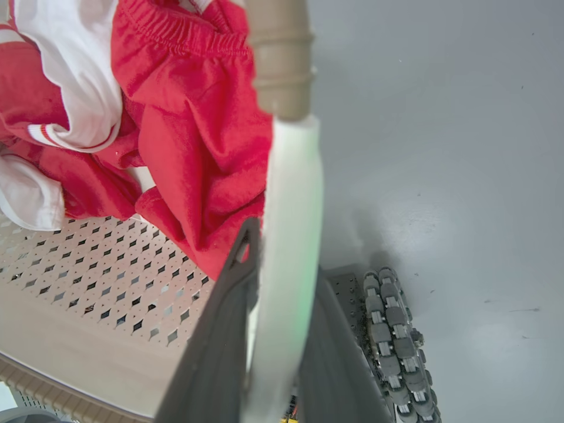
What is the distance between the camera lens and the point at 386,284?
1.159ft

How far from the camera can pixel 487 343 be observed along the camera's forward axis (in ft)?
1.53

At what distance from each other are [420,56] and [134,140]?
0.35 metres

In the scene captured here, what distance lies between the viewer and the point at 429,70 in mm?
368

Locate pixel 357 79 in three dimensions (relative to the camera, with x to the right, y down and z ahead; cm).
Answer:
(10.0, -17.6, 38.7)

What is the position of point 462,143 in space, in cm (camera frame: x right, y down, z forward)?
(23.3, -8.8, 38.2)

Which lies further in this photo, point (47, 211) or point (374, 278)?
point (374, 278)

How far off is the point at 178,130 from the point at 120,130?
0.243ft

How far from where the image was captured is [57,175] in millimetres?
214

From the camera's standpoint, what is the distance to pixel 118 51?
0.17 meters

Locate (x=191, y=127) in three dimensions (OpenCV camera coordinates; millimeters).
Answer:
(-55, -51, 171)

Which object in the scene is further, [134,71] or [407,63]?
[407,63]

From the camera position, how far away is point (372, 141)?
404 millimetres

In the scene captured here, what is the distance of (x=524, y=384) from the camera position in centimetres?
47.9

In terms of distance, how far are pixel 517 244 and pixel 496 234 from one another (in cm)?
3.2

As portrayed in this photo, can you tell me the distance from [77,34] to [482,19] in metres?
0.42

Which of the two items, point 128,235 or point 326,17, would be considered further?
point 326,17

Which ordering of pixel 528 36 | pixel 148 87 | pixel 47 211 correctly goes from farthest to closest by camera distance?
pixel 528 36, pixel 47 211, pixel 148 87

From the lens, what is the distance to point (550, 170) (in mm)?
370

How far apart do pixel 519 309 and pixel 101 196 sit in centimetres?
56.5

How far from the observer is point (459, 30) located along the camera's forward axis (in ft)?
1.15

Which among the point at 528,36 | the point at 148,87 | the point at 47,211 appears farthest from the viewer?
the point at 528,36

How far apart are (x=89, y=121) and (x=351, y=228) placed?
36.3cm
